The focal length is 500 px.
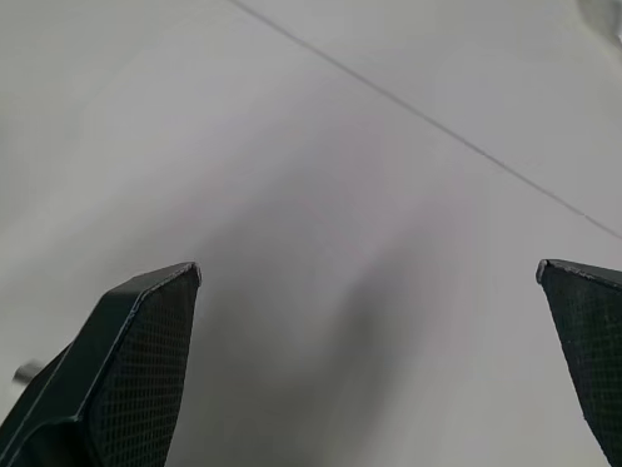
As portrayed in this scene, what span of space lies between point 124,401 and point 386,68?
0.292m

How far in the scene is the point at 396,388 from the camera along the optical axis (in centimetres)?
19.2

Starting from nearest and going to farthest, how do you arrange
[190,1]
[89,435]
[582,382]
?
[89,435] → [582,382] → [190,1]

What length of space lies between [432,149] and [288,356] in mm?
157

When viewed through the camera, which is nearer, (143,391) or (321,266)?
(143,391)

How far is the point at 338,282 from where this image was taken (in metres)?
0.215

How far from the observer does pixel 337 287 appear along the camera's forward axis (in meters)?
0.213

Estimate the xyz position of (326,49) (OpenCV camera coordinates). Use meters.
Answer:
(0.009, -0.114, 0.312)

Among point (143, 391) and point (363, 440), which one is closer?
point (143, 391)

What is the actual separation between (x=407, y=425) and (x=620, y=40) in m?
0.334

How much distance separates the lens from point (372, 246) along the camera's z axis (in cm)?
23.2

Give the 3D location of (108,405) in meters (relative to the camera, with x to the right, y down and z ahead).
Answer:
(-0.026, 0.022, 0.061)

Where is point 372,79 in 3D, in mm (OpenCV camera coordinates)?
(37, -94, 307)

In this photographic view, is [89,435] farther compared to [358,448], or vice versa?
[358,448]

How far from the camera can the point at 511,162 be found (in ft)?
0.981

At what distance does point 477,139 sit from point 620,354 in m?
0.244

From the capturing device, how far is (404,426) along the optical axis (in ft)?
0.599

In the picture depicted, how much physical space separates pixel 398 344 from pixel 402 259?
0.044 metres

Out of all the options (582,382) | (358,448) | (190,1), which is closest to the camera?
(582,382)

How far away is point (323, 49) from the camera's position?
12.26 inches

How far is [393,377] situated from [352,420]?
2.6 cm

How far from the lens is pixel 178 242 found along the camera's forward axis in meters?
0.203

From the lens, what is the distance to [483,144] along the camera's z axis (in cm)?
30.2
